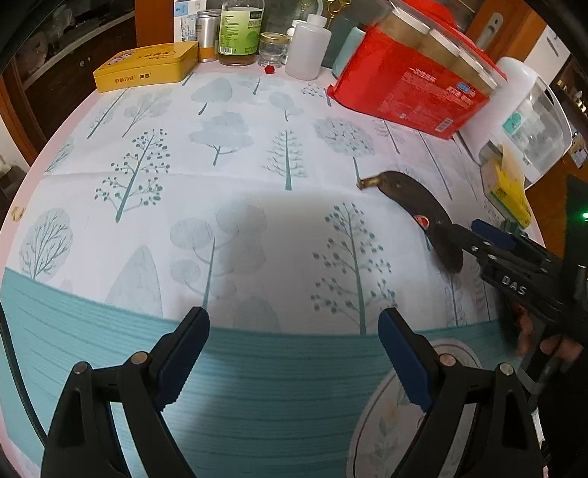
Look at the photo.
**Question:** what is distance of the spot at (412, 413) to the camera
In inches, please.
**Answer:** Close to 5.9 inches.

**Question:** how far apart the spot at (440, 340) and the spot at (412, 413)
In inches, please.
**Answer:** I get 3.1 inches.

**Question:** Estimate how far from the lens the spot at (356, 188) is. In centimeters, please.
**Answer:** Looks like 24.5 centimeters.

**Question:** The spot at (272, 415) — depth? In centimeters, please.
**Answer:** It's about 13.3 centimeters away.

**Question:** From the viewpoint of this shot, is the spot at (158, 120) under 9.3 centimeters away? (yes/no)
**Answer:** no

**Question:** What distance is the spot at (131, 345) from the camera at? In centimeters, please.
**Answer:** About 13.1 centimeters.

